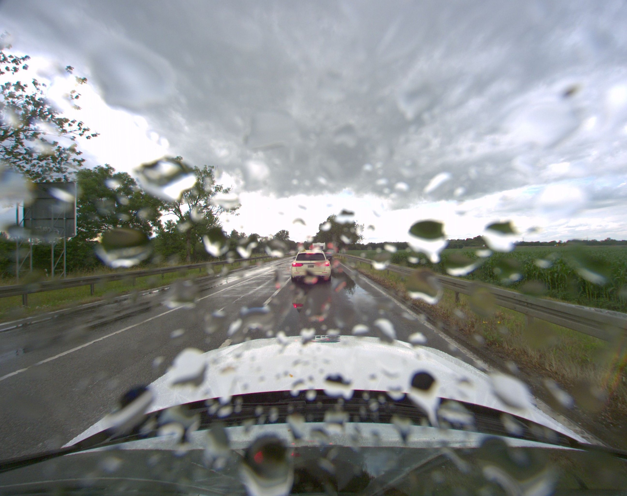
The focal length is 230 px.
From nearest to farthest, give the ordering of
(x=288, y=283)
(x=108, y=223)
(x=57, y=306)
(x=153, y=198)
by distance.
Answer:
(x=57, y=306) < (x=288, y=283) < (x=153, y=198) < (x=108, y=223)

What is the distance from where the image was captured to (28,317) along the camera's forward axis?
611cm

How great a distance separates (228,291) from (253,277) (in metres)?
4.35

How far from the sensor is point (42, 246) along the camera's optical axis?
75.3 feet

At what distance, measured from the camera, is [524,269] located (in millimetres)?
12239

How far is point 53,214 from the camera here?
1163 cm

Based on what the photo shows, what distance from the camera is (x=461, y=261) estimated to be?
1774 centimetres

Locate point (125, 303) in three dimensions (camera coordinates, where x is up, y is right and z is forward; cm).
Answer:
(-240, -828, 1008)

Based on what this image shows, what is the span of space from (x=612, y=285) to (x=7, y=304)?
20461 mm

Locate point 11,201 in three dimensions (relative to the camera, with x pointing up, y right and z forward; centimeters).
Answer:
(242, -1672, 1283)

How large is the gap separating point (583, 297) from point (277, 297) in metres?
11.8

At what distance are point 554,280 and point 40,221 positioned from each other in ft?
84.9

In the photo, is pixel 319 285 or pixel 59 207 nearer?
pixel 319 285

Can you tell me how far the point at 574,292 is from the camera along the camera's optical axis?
994 cm

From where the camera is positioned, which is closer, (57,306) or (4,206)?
(57,306)

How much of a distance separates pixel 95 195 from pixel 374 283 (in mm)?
30937

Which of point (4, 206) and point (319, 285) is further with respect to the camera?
point (4, 206)

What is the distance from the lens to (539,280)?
37.4 ft

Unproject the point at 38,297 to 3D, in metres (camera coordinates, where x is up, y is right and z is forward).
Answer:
(-1.80, -10.09, 8.47)

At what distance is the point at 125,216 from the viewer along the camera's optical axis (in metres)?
25.6

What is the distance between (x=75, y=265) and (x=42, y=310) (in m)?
25.5

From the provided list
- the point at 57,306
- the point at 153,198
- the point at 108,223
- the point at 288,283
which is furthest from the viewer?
the point at 108,223

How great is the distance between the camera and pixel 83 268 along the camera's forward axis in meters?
25.3
